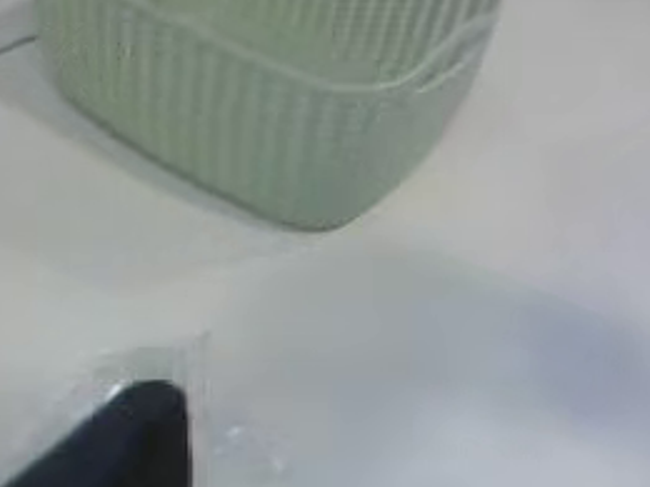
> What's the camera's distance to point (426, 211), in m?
Looks like 0.603 m.
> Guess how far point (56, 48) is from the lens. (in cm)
The camera is 60.0 cm from point (56, 48).
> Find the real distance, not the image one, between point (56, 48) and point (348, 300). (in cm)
approx 18.7 cm
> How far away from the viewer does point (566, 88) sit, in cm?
70.7 cm, roughly.
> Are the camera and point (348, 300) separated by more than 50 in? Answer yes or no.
No
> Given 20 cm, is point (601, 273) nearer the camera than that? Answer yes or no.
No
